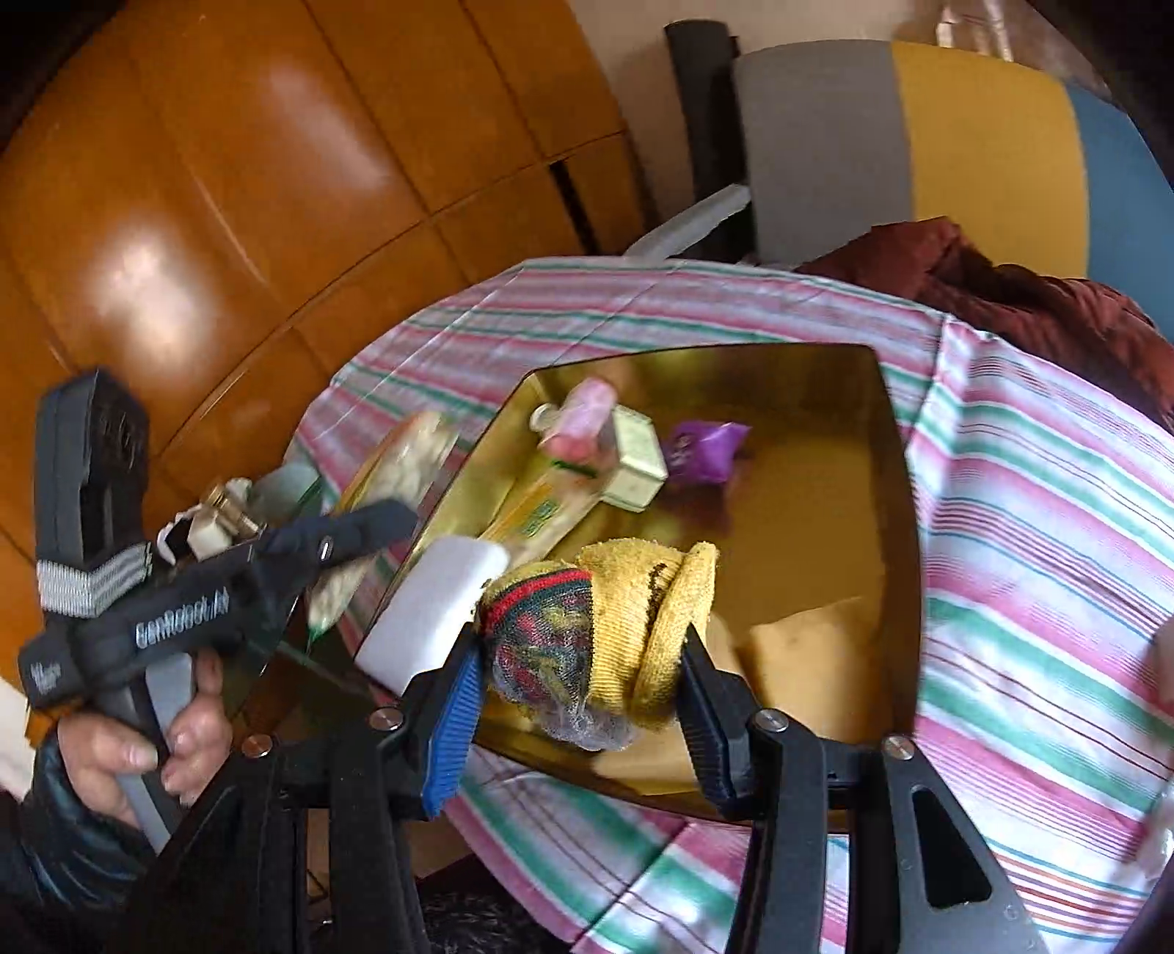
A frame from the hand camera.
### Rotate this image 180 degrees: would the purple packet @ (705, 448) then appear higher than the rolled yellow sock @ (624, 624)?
No.

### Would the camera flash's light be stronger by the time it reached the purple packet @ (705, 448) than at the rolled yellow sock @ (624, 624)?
No.

